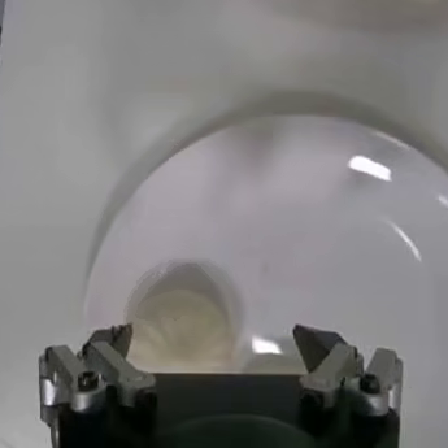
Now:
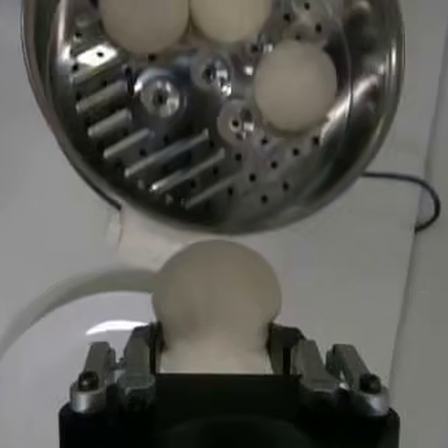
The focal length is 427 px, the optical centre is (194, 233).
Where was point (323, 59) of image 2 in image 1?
out of view
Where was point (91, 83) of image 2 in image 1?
out of view
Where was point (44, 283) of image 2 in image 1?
[159, 126]
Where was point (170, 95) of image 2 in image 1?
out of view
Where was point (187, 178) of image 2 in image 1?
out of view
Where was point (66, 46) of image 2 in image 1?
out of view
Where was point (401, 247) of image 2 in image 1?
out of view
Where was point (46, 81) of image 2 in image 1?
out of view
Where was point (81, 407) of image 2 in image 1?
on the gripper
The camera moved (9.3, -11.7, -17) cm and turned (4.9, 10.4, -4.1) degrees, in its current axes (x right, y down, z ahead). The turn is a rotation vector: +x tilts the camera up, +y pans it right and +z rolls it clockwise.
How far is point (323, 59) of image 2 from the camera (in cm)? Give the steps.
In image 1: out of view, so can't triangulate
Estimated depth ~ 36.1 cm
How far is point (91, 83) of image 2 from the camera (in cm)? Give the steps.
In image 1: out of view, so can't triangulate
Estimated depth ~ 37.0 cm
